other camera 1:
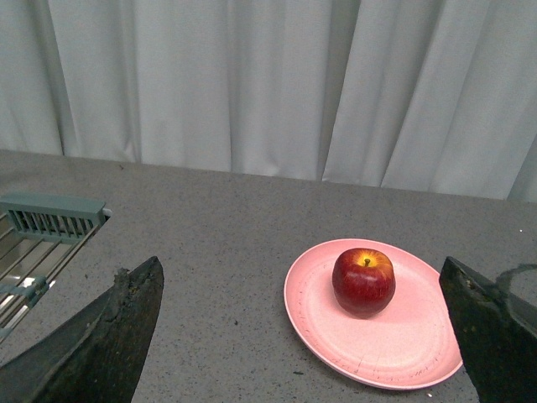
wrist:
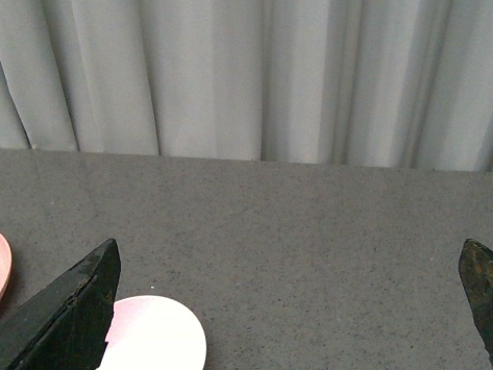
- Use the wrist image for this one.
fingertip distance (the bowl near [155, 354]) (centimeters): 33.7
